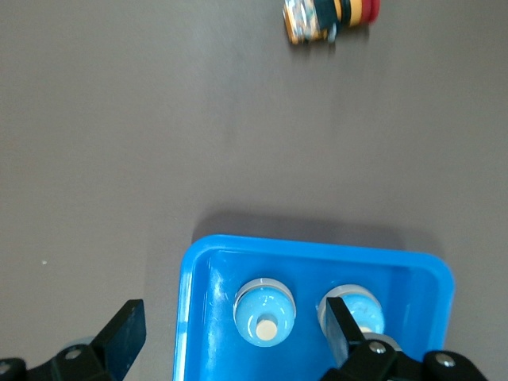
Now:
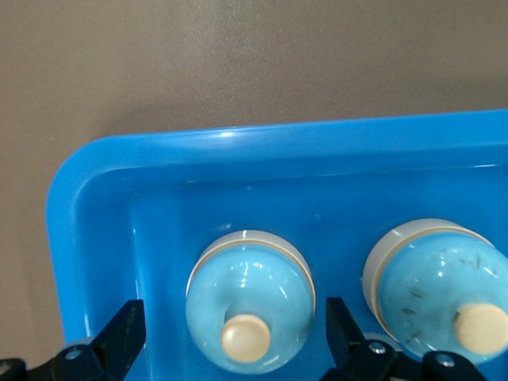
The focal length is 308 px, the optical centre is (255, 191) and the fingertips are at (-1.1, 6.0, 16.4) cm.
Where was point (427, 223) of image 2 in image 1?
[352, 287]
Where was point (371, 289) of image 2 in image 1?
[322, 313]
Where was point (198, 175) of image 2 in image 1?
[249, 252]
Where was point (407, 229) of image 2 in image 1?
[344, 288]
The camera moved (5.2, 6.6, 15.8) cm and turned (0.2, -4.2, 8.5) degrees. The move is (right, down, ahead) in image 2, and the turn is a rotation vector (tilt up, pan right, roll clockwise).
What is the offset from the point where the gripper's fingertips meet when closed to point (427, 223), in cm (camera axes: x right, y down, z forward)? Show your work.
Match in image 1: (352, 287)
Lens distortion: small
Without the rotation = (352, 287) rotated by (-0.2, 4.2, -8.5) degrees = (391, 273)
Shift in y = 273 - 223 = 50 px
Pixels from centre = 273 - 191 = 82 px
Depth = (focal length * move down - pixels from centre * move ahead) / shift = (308 * 6.6 - 82 * 15.8) / 50 = (2032.8 - 1295.6) / 50 = 737.2 / 50 = 14.7 cm
Right of the camera = (x - centre x) * depth / focal length = (427 - 255) * 14.7 / 308 = 8.2 cm
Down from the camera = (y - centre y) * depth / focal length = (223 - 191) * 14.7 / 308 = 1.5 cm
From the fingertips = (right, down, depth) - fingertips = (8.2, 1.5, 14.7) - (-1.1, 6.0, 16.4) = (9.3, -4.5, -1.7) cm
Between the fingers? no
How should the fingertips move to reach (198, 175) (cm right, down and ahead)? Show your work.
Match in image 1: (249, 252)
Lens distortion: small
Without the rotation = (249, 252) rotated by (-0.2, 4.2, -8.5) degrees = (281, 252)
Shift in x = 281 - 198 = 83 px
Pixels from centre = 281 - 255 = 26 px
Depth = (focal length * move right - pixels from centre * move ahead) / shift = (308 * 5.2 - 26 * 15.8) / 83 = (1601.6 - 410.8) / 83 = 1190.8 / 83 = 14.3 cm
Right of the camera = (x - centre x) * depth / focal length = (198 - 255) * 14.3 / 308 = -2.6 cm
Down from the camera = (y - centre y) * depth / focal length = (175 - 191) * 14.3 / 308 = -0.7 cm
From the fingertips = (right, down, depth) - fingertips = (-2.6, -0.7, 14.3) - (-1.1, 6.0, 16.4) = (-1.5, -6.7, -2.1) cm
Between the fingers? no
